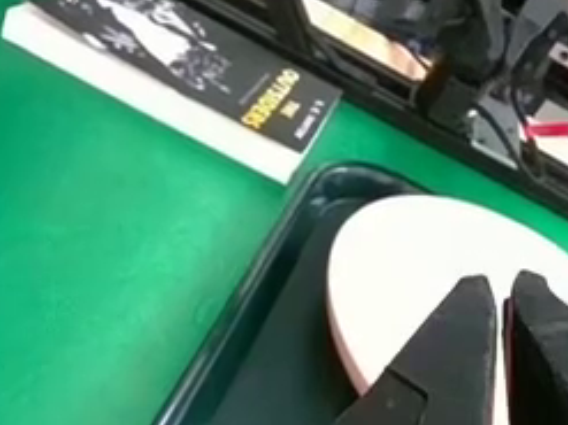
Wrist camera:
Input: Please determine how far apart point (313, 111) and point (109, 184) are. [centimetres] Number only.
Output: 17.8
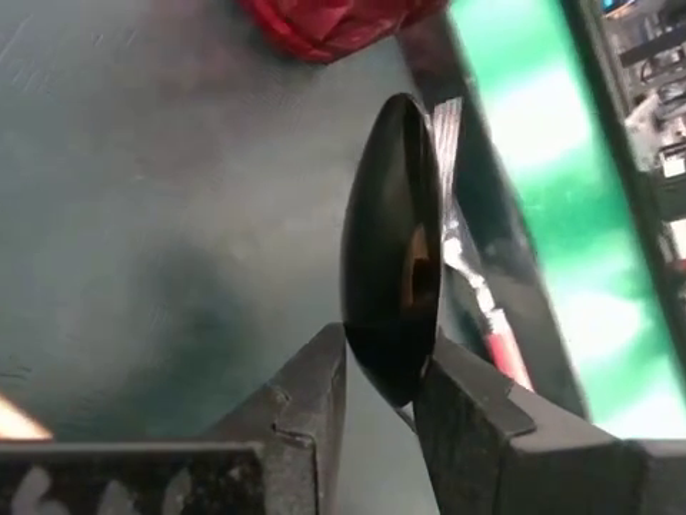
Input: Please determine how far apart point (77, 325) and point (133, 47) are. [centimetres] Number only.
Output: 8.1
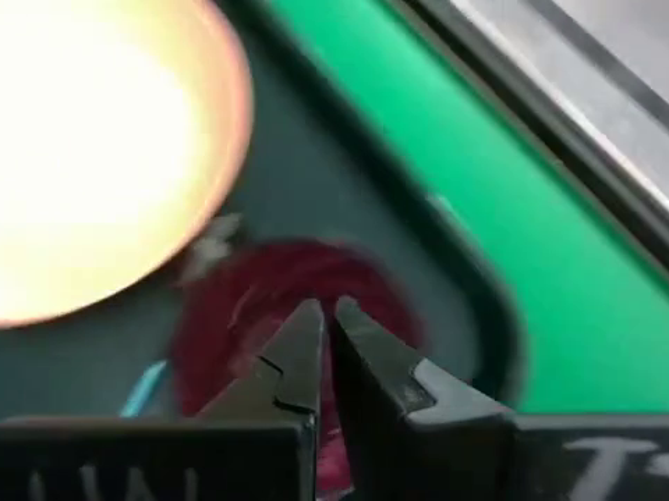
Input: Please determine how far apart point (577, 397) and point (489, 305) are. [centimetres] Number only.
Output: 7.3
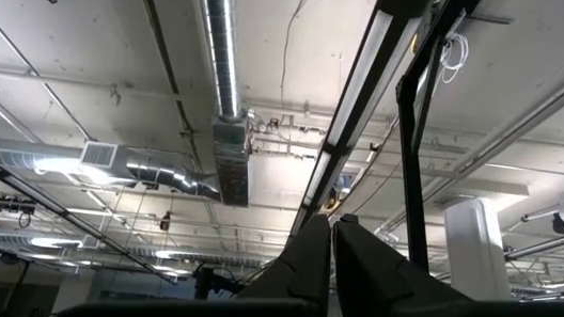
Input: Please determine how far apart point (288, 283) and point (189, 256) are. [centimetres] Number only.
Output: 519.8
